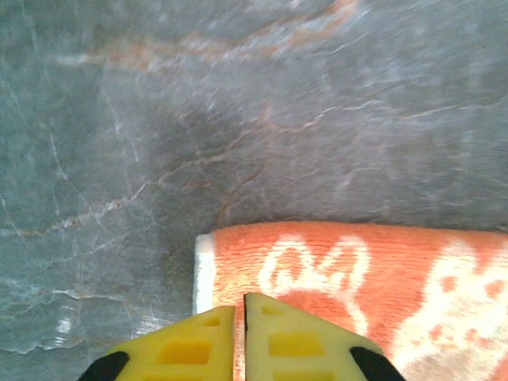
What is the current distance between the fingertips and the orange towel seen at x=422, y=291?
7.7 cm
